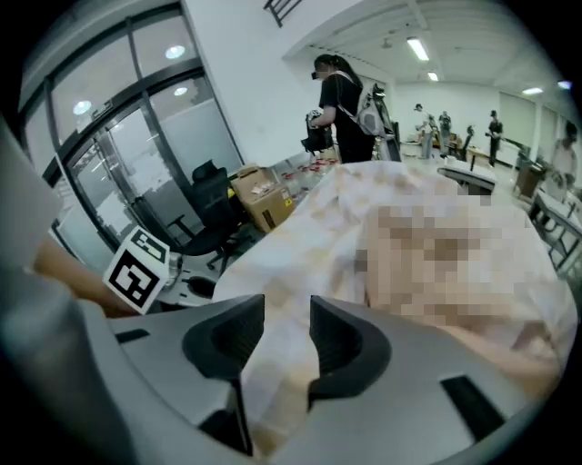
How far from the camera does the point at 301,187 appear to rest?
6.336 feet

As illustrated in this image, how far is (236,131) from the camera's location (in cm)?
162.1

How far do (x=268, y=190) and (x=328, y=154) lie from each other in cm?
121.8

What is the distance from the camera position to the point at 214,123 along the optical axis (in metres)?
1.626

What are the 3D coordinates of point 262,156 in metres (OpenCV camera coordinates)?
(-0.407, -1.129, 1.965)

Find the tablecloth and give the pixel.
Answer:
(309, 255)

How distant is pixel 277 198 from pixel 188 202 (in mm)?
1464

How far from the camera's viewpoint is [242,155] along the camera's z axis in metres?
1.972

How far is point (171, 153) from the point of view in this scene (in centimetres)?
144.7

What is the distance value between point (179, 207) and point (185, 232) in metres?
0.893

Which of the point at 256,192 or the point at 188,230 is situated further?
the point at 256,192

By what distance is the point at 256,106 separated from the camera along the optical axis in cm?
158.4

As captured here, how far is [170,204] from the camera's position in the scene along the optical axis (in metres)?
1.716

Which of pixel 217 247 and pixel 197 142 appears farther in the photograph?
pixel 197 142

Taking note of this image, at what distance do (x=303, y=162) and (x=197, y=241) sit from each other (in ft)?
5.880

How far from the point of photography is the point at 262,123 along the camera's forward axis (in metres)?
1.747

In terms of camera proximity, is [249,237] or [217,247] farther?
[249,237]

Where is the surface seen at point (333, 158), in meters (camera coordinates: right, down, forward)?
(0.688, -1.097, 1.931)
